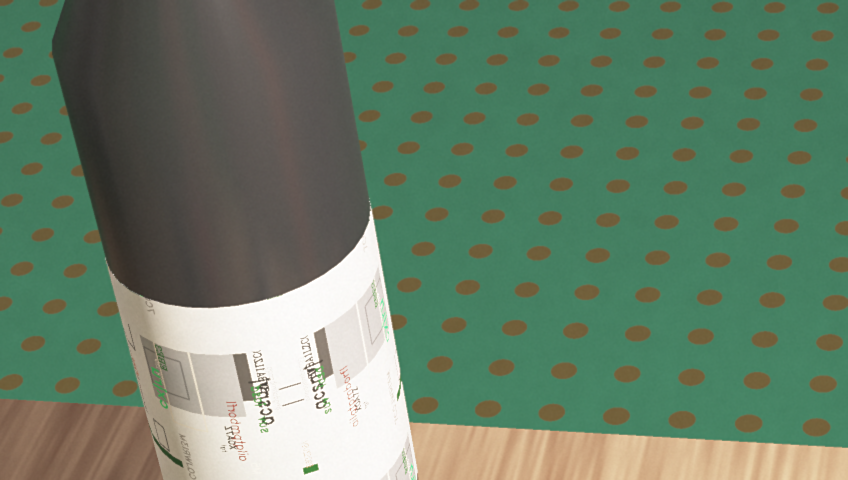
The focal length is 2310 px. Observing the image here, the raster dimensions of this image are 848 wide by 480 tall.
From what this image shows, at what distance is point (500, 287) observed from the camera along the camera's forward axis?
2061 mm

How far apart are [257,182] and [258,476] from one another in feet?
0.38

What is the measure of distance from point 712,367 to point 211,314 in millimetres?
1253

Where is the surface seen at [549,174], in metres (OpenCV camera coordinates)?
(0.119, -0.062, 2.194)

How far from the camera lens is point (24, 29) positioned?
2.56 meters

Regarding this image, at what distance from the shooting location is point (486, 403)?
6.343 feet

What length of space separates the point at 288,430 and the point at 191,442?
35 millimetres

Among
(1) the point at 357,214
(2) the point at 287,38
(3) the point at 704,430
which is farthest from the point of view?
(3) the point at 704,430

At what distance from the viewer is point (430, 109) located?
231.5cm

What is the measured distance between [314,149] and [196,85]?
1.88 inches

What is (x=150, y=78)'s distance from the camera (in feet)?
2.21

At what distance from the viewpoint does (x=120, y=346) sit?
2.06m

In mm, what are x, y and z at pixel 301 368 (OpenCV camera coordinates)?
(-39, 41, 738)

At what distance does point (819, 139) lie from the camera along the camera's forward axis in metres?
2.18

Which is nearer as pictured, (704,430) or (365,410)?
(365,410)

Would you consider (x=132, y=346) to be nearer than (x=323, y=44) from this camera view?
No

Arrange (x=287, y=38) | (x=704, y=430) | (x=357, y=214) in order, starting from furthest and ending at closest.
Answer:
(x=704, y=430), (x=357, y=214), (x=287, y=38)

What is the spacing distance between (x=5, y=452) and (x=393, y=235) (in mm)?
1237

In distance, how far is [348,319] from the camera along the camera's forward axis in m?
0.74

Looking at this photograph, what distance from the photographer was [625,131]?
88.06 inches

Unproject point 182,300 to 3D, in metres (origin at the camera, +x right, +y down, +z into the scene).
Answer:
(-0.075, 0.019, 0.720)

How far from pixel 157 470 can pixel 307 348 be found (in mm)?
186
